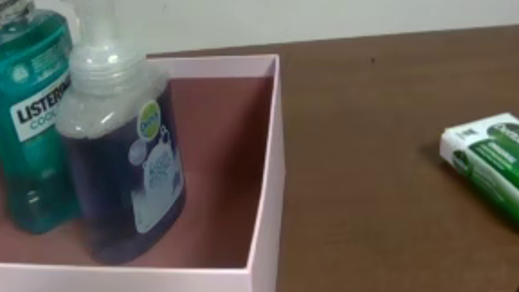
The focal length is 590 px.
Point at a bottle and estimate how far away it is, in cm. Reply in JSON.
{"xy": [116, 112], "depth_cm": 32.2}
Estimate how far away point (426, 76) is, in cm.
52.6
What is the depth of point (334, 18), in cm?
61.8
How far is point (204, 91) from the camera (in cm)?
39.5
